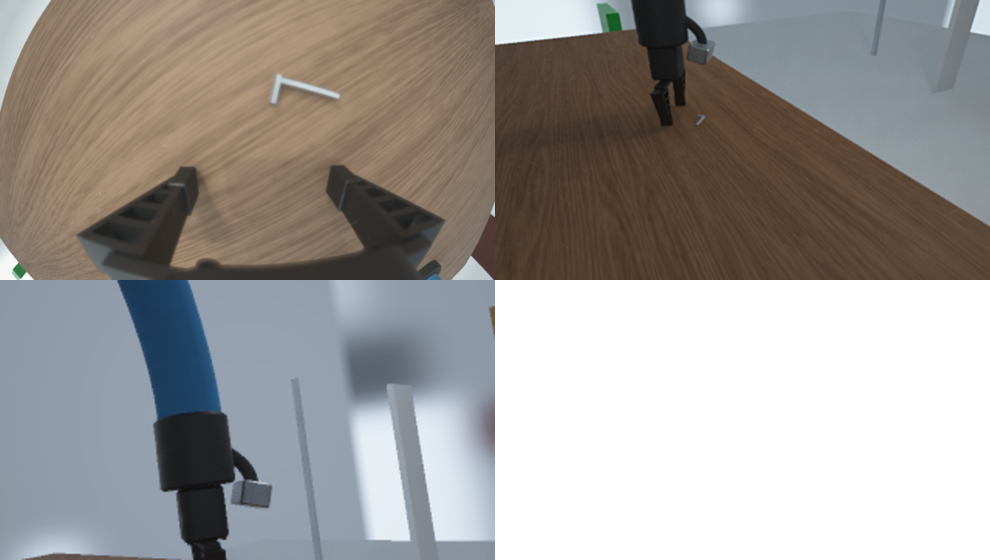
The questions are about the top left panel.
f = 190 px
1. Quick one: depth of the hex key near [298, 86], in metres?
It's about 0.082 metres away.
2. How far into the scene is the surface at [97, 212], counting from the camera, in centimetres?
Around 10.4 centimetres.
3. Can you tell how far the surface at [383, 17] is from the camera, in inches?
2.9 inches from the camera.
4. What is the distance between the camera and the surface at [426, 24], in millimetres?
Looks like 73 millimetres.
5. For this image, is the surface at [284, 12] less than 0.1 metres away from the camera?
yes
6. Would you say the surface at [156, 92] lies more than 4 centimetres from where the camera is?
yes
